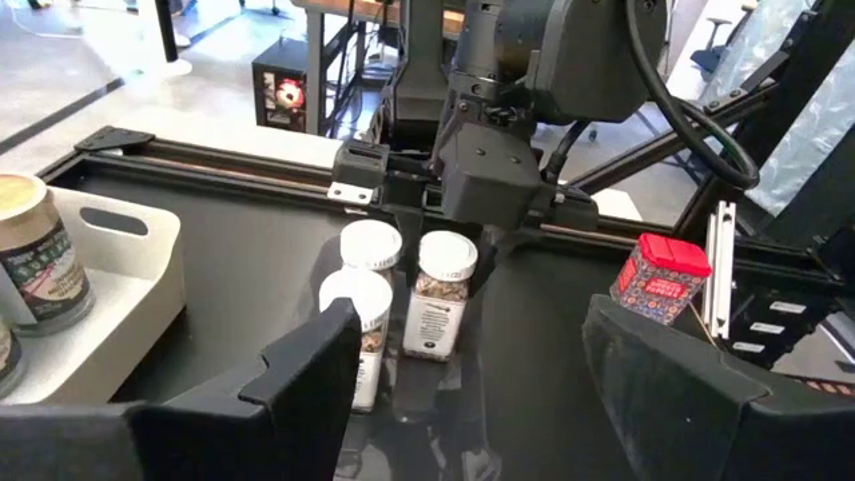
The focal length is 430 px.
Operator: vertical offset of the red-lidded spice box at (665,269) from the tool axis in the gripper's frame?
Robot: It's 11.1 centimetres down in the gripper's frame.
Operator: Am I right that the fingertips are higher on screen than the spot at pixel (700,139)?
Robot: No.
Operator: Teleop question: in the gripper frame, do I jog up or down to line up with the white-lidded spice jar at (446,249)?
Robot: Move down.
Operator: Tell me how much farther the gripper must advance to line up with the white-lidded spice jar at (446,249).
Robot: 20.6 centimetres forward.
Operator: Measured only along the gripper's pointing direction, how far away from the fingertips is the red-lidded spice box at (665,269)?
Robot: Estimated 29.2 centimetres.
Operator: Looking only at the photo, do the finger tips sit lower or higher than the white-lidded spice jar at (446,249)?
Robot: The finger tips are lower in the photo.
